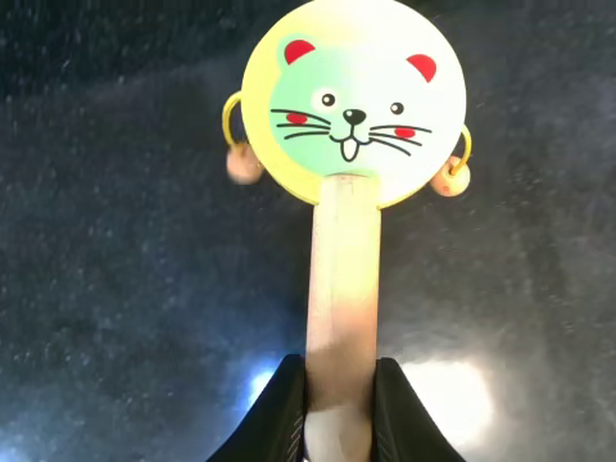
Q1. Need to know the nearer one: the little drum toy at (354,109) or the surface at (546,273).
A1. little drum toy at (354,109)

